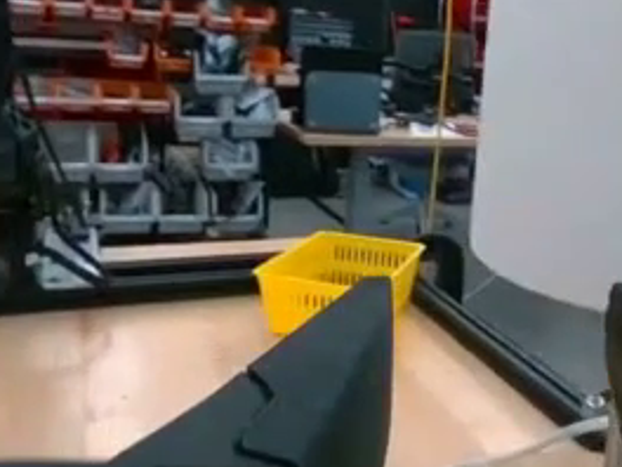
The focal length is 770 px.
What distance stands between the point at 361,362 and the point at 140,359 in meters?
0.562

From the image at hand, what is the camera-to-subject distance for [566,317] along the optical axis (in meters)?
2.978

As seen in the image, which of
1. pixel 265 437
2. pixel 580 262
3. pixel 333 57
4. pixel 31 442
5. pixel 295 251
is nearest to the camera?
pixel 265 437

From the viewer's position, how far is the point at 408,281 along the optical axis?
719mm

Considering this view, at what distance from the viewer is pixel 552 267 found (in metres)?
0.279

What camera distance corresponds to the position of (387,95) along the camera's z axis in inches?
115.87

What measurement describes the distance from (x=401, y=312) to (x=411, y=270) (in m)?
0.042

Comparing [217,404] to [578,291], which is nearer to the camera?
[217,404]

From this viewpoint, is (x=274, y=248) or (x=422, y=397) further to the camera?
(x=274, y=248)

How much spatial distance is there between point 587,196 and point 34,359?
48.0cm

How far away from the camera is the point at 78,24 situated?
2.274 meters

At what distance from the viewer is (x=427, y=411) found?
53.9 centimetres

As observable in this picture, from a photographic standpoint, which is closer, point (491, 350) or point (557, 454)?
point (557, 454)

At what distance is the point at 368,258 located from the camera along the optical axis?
760mm

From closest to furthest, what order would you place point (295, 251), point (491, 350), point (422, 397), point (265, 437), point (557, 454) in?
1. point (265, 437)
2. point (557, 454)
3. point (422, 397)
4. point (491, 350)
5. point (295, 251)

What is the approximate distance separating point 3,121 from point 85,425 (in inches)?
10.49

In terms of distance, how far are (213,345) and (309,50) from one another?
177.0 centimetres

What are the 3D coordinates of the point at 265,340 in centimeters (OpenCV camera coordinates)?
(-3.6, 8.9, 66.1)

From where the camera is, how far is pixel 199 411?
2.74 inches

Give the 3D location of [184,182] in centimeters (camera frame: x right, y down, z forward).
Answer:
(-37.6, -15.9, 241.0)

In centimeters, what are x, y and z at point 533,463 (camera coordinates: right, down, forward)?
(12.3, 12.7, 41.4)

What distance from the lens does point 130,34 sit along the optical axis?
7.584 ft

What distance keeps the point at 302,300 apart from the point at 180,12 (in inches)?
70.48
